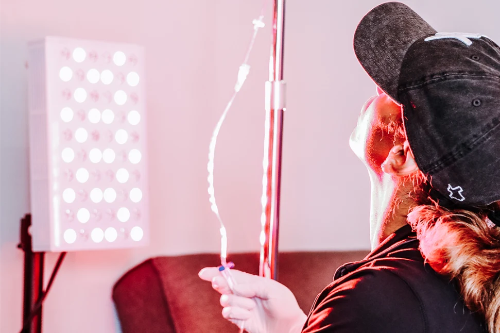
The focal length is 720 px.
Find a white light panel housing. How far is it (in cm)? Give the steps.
Position in the image: (87, 145)
Edges: (84, 41), (91, 248)
Size in pixels = √((91 - 84)² + (248 - 41)²) = 207 px
Actual size ≈ 41.0 cm
Depth = focal length · actual size / size in pixels = 720 · 41.0 / 207 = 142.6 cm
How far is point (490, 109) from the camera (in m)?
1.122
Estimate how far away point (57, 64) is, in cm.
139.6
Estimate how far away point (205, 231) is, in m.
1.884
